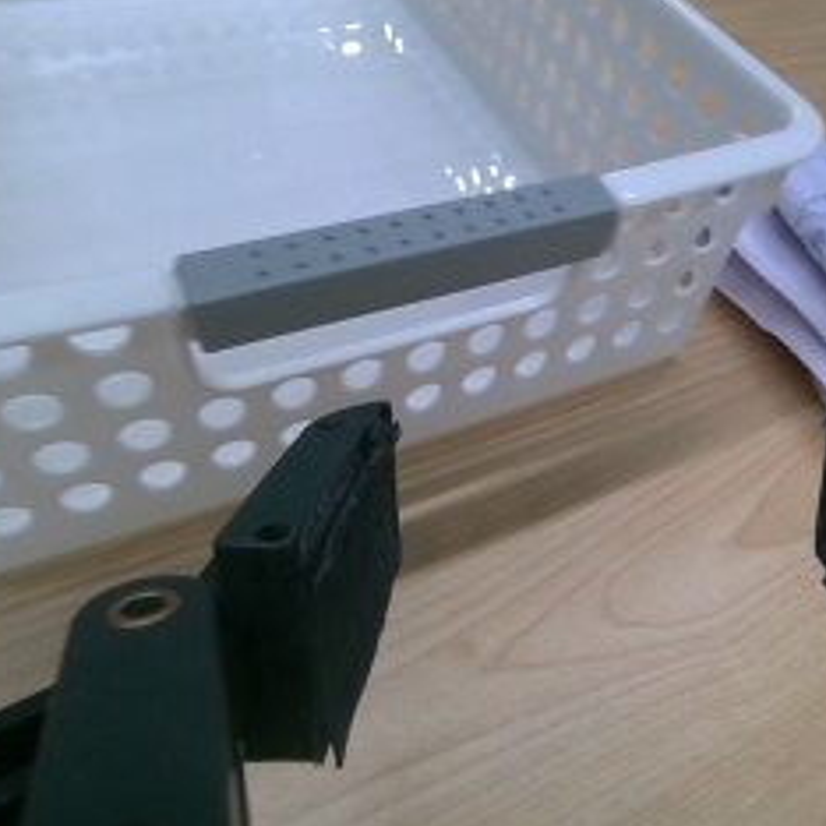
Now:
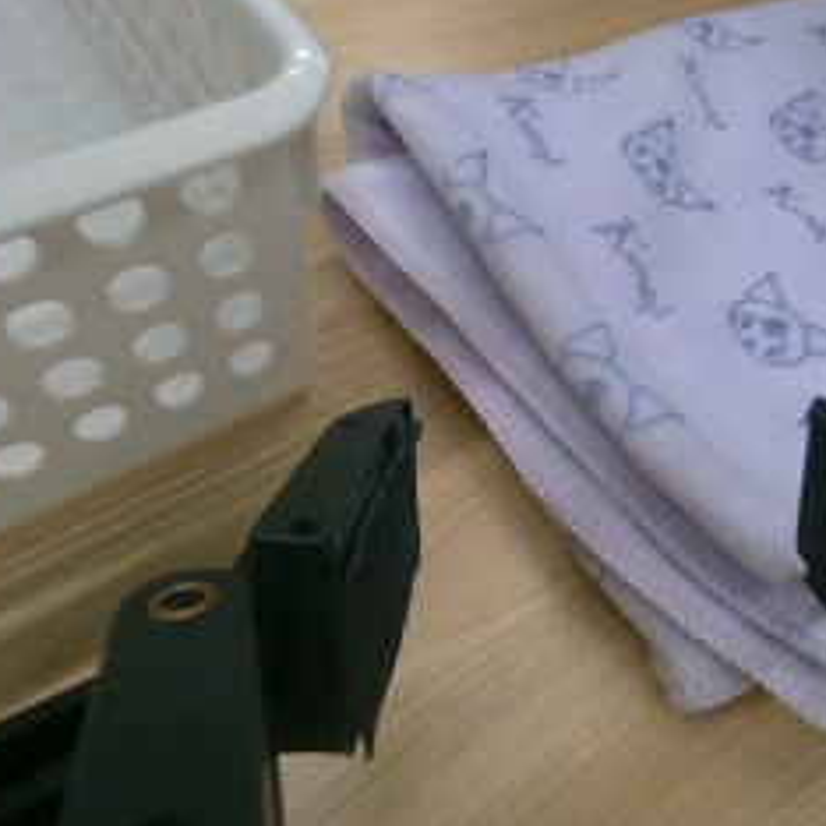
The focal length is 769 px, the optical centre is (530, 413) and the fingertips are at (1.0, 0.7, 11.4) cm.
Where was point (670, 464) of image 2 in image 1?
out of view
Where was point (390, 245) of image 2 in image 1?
[750, 256]
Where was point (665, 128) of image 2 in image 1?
out of view
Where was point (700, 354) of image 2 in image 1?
out of view
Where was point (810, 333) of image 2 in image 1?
out of view
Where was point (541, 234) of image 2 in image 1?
out of view
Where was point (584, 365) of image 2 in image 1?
out of view
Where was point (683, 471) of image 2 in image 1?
out of view
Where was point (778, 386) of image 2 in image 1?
out of view
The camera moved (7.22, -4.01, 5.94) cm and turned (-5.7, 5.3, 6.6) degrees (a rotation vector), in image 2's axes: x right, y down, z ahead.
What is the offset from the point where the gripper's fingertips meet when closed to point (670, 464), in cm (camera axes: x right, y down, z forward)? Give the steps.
Match in image 1: out of view, so can't triangulate
Depth by eye ≈ 14.0 cm
Right of the camera = (x - centre x) · depth / focal length = (670 - 530) · 14.0 / 769 = 2.5 cm
Down from the camera = (y - centre y) · depth / focal length = (464 - 413) · 14.0 / 769 = 0.9 cm
From the fingertips = (right, down, depth) - fingertips = (2.5, 0.9, 14.0) - (1.0, 0.7, 11.4) = (1.5, 0.2, 2.6) cm
Is that point where the fingertips would close? no
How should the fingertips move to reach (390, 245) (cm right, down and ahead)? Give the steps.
Match in image 1: (750, 256)
Lens distortion: small
With the camera's turn undone = (750, 256) rotated by (5.7, -5.3, -6.6) degrees = (656, 158)
Disparity in x = 656 - 390 = 266 px
Pixels from centre = 656 - 530 = 126 px
Depth = (focal length · move right - pixels from centre · move ahead) / disparity = (769 · 7.22 - 126 · 5.94) / 266 = (5552.18 - 748.44) / 266 = 4803.74 / 266 = 18.1 cm
Right of the camera = (x - centre x) · depth / focal length = (390 - 530) · 18.1 / 769 = -3.3 cm
Down from the camera = (y - centre y) · depth / focal length = (245 - 413) · 18.1 / 769 = -4.0 cm
From the fingertips = (right, down, depth) - fingertips = (-3.3, -4.0, 18.1) - (1.0, 0.7, 11.4) = (-4.3, -4.7, 6.7) cm
Is that point where the fingertips would close? no
